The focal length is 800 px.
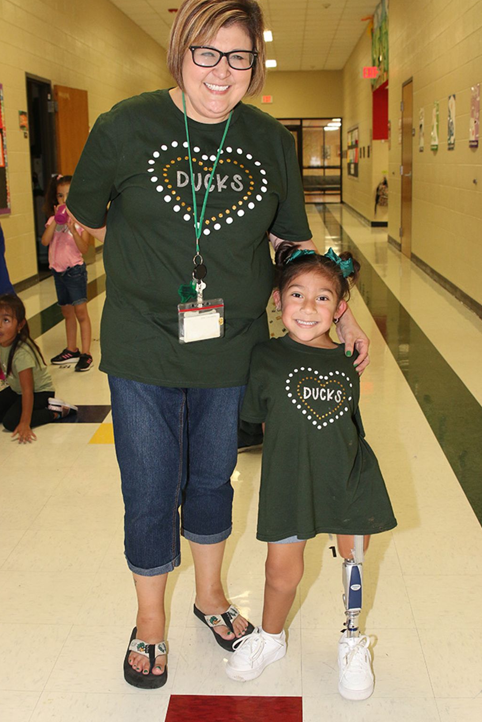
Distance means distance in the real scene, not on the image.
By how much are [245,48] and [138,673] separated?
1330 millimetres

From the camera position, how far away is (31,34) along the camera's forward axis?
26.8 ft

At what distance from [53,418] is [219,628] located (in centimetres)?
192

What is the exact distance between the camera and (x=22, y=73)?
26.1 feet

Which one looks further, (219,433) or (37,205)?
(37,205)

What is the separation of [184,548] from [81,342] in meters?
2.51

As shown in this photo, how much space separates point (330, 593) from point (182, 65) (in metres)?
1.40

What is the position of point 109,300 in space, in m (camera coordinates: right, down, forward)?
(-0.27, -0.12, 1.63)

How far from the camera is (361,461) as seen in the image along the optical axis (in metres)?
1.72

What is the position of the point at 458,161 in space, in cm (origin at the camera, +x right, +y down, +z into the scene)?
(187, -171, 684)

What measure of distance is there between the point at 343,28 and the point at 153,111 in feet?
45.3

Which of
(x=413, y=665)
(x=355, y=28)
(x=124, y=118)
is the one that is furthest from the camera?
(x=355, y=28)

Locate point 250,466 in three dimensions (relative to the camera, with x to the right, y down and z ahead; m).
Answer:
(0.04, 0.41, 3.05)

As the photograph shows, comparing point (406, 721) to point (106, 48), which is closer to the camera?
point (406, 721)

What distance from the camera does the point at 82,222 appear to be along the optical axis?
1.59 metres

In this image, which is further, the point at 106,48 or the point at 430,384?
the point at 106,48

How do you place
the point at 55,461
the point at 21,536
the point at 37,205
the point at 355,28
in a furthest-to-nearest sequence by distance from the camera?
the point at 355,28
the point at 37,205
the point at 55,461
the point at 21,536

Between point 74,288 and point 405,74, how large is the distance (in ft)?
22.5

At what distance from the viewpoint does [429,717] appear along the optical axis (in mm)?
1655

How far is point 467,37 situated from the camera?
6378mm

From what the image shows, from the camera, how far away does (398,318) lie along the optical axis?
233 inches

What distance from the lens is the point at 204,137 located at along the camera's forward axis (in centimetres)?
155

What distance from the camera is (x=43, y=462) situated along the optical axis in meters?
3.12
